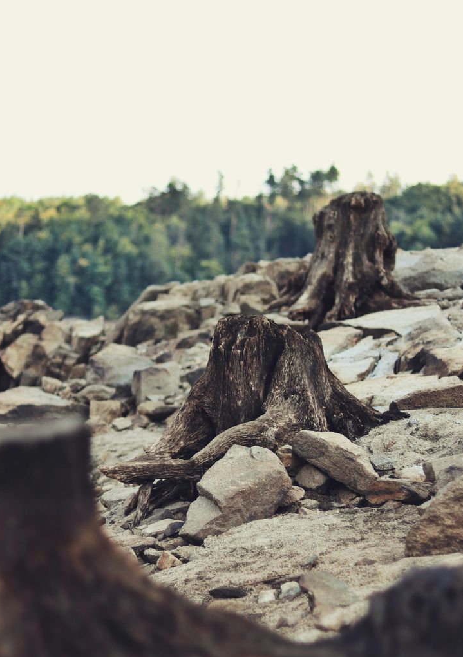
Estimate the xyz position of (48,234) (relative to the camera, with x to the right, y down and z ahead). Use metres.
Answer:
(-18.06, -9.32, 70.06)

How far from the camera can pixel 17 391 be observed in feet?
40.7

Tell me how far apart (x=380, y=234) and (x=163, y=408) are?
5028mm

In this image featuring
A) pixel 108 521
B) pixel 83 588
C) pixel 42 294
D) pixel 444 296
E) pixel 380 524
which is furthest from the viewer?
pixel 42 294

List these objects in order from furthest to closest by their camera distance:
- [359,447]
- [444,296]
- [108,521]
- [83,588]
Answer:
[444,296]
[108,521]
[359,447]
[83,588]

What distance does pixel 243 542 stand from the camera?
13.8 ft

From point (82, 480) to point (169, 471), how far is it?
4.26 metres

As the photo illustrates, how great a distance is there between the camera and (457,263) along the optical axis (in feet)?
44.1

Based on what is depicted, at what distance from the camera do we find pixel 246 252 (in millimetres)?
78114

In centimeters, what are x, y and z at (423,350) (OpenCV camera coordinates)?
(216, 24, 789)

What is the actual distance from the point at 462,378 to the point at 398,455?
5.91 ft

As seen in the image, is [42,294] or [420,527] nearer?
[420,527]

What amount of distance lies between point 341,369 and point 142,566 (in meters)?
4.47

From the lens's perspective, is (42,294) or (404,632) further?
(42,294)

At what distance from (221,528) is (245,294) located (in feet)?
38.1

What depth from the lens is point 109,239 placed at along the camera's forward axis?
237 feet

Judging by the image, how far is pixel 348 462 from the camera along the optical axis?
4.78 meters

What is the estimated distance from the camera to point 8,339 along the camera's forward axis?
15534 mm

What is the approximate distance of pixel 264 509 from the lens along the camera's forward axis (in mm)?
4718

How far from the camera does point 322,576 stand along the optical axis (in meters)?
3.24

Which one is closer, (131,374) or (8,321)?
(131,374)

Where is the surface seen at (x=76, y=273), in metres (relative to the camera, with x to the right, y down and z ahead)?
(-14.74, -5.26, 67.61)

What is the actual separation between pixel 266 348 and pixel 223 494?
5.16 ft
